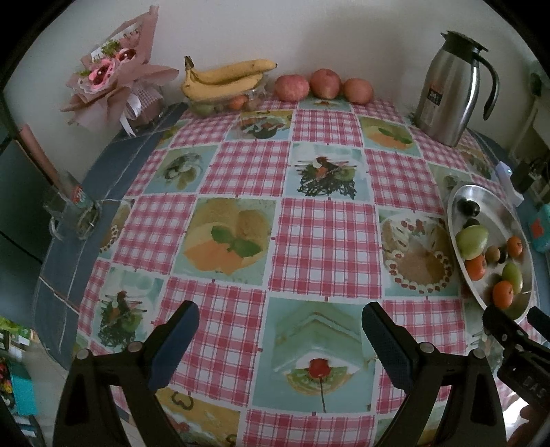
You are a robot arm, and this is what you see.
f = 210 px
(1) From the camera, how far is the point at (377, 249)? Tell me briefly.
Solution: Depth: 9.0 in.
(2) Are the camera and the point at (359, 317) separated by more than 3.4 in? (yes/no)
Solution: yes
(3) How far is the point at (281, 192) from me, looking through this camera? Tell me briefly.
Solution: About 10.9 in from the camera.
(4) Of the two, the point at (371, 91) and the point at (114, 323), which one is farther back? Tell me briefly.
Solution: The point at (371, 91), it's more distant.
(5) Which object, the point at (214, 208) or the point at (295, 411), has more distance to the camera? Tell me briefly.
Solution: The point at (214, 208), by depth.
